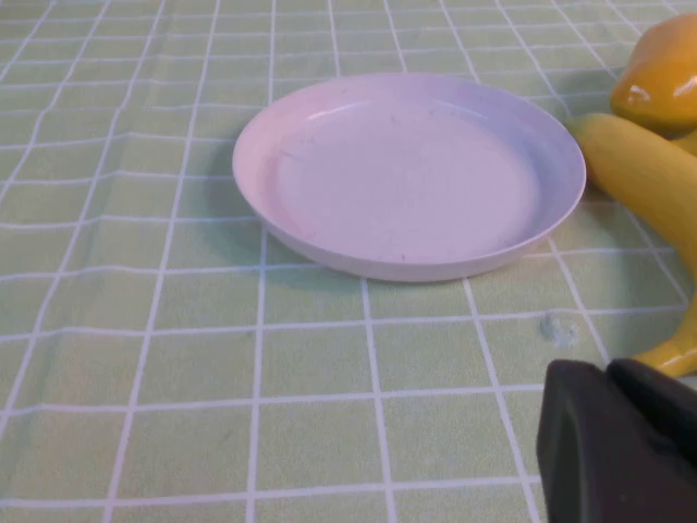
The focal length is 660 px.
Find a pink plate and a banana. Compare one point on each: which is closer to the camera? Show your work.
Pink plate: at (408, 175), depth ≈ 37.3 cm
Banana: at (643, 175), depth ≈ 32.9 cm
Compare the depths: 32.9 < 37.3
Answer: banana
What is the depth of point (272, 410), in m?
0.256
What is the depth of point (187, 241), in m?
0.334
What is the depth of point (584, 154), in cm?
36.3
